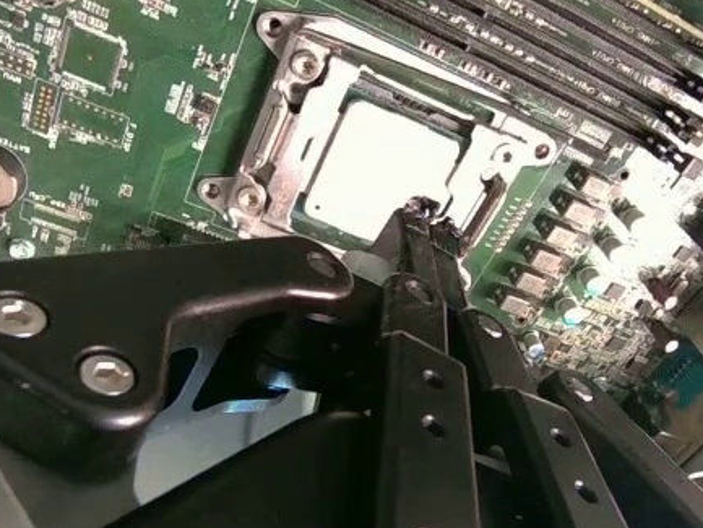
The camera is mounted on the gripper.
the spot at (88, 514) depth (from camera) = 0.066 meters
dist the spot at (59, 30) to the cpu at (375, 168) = 0.100 meters
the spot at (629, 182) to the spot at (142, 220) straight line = 0.167 meters
